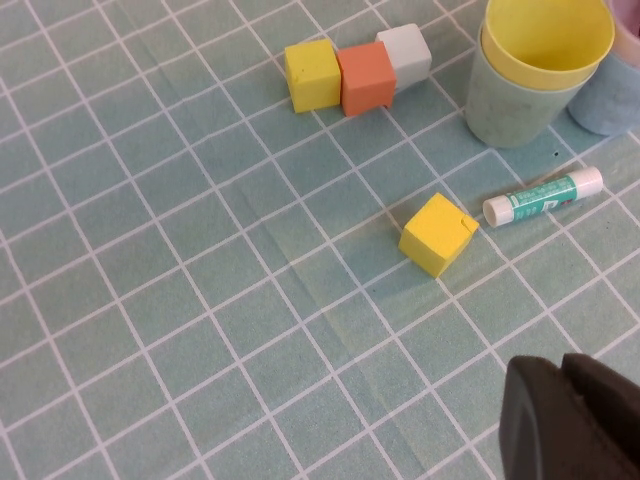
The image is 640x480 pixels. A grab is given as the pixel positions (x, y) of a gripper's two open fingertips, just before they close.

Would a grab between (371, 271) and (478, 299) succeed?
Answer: No

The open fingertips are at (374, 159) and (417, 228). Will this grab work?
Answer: No

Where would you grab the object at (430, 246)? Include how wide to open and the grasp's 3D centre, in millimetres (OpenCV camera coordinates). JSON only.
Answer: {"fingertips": [[401, 216], [468, 268]], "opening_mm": 58, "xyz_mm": [76, -4, 414]}

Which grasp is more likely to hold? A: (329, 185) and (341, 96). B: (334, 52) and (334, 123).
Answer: B

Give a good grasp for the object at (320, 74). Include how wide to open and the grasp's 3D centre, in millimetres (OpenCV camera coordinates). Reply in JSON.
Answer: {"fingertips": [[283, 70], [391, 114]], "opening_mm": 90, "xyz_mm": [11, -117, 460]}

